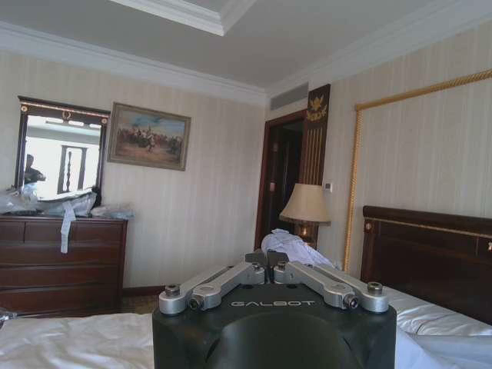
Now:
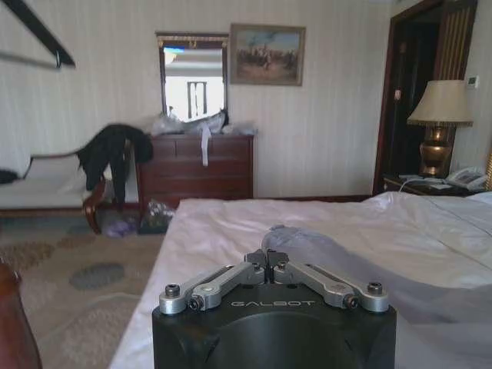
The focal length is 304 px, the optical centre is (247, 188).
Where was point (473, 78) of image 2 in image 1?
[328, 184]
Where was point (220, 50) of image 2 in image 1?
[99, 125]
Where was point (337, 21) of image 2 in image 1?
[220, 116]
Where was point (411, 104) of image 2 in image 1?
[283, 198]
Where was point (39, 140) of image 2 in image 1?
out of view
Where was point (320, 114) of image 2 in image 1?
[202, 199]
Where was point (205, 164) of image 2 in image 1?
[64, 252]
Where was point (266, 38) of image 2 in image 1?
[151, 122]
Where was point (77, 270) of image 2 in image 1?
out of view
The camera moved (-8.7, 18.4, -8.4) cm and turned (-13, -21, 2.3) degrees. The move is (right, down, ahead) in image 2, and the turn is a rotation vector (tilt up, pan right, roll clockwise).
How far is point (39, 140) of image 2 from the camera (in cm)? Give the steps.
Match in image 1: out of view, so can't triangulate
Depth ≈ 328.3 cm
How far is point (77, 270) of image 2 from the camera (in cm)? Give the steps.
Match in image 1: out of view, so can't triangulate
Depth ≈ 217.7 cm
